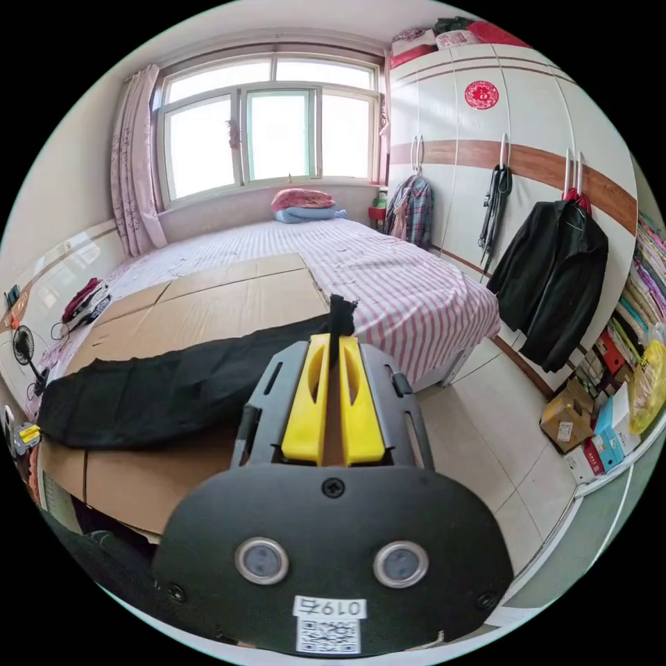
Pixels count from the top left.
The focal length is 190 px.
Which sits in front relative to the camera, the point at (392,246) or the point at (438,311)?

the point at (438,311)

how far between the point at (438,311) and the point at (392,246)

25.2 inches

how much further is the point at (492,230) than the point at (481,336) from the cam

12.2 inches

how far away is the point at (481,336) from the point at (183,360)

42.0 inches

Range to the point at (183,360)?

14.1 inches

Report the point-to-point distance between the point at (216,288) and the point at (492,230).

70.0 inches

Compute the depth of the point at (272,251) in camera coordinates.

40.5 inches

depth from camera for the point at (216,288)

25.7 inches

